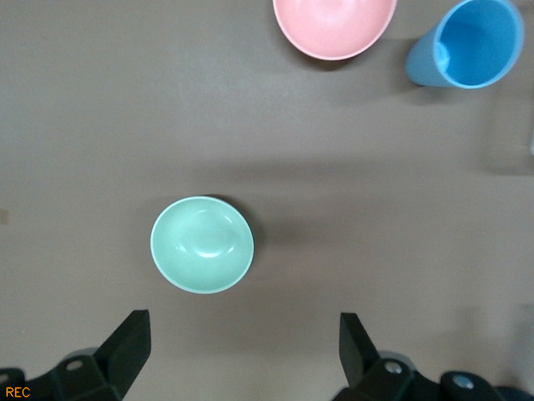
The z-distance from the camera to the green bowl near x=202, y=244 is 47.3 cm.
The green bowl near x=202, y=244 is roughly 13.8 cm across.
